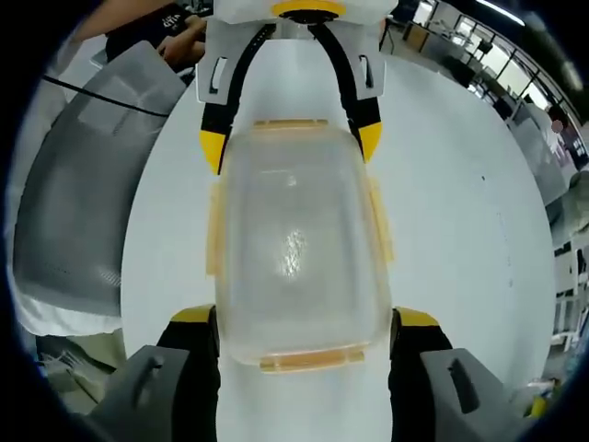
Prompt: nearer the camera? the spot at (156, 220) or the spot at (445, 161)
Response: spot at (156, 220)

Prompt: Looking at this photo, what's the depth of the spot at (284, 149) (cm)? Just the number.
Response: 14.8

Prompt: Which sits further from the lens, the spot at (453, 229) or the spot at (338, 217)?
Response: spot at (453, 229)

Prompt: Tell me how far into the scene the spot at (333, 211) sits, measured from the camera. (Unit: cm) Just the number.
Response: 14.2

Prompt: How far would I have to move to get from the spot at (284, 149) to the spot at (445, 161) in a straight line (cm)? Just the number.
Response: 27.6

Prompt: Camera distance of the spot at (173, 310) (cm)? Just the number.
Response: 15.6

